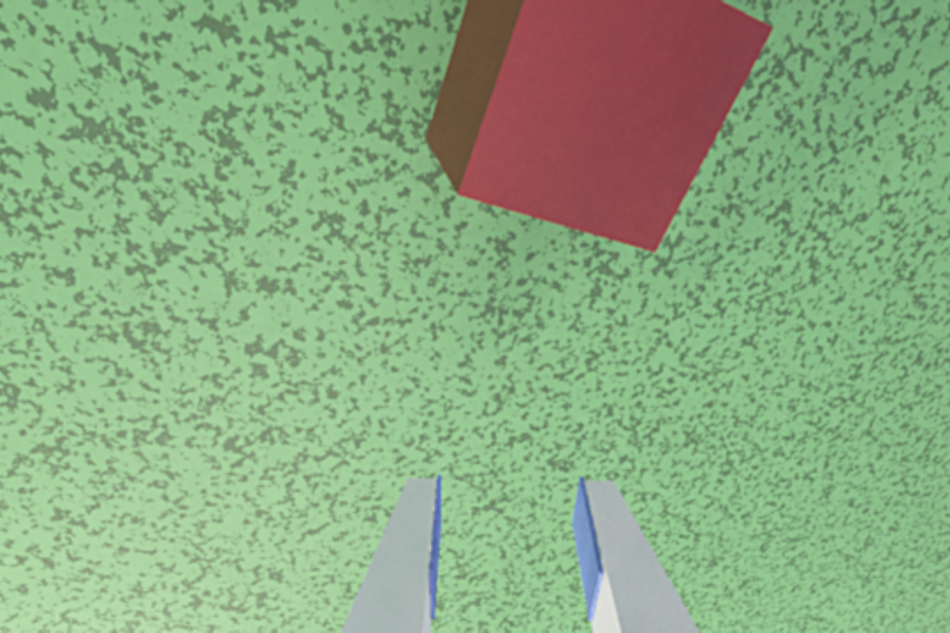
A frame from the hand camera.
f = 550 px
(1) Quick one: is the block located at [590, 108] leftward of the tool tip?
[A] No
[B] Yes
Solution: [A]
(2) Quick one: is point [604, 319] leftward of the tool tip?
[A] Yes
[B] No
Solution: [B]
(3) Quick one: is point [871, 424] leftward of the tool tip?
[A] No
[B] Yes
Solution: [A]
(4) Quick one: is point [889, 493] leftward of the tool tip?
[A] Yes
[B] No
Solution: [B]
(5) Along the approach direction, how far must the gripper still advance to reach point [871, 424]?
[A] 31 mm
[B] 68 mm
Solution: [B]
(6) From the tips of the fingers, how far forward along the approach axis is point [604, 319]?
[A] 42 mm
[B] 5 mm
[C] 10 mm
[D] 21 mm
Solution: [A]
